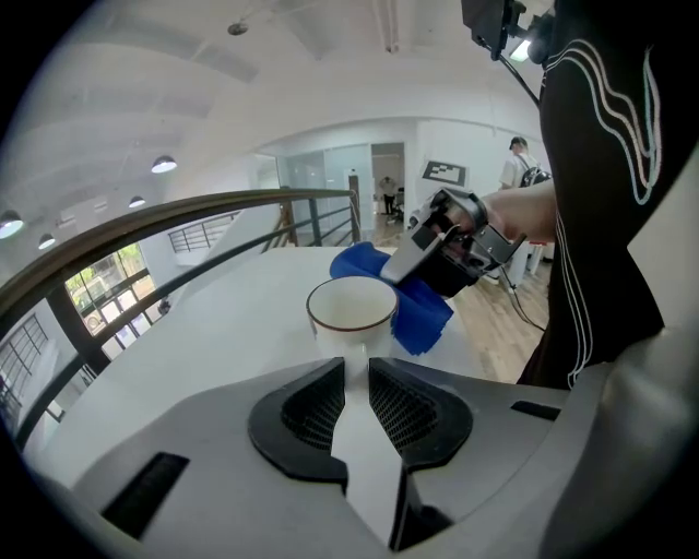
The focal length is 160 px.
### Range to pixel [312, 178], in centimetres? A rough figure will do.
Close to 434 cm.

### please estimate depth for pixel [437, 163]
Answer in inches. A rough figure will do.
About 7 in from the camera.

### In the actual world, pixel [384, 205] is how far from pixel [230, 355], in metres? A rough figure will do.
5.74 m

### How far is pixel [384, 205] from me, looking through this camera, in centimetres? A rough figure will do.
Approximately 520 cm.

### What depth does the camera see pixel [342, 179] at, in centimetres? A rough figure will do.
428 cm.

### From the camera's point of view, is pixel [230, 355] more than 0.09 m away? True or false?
true

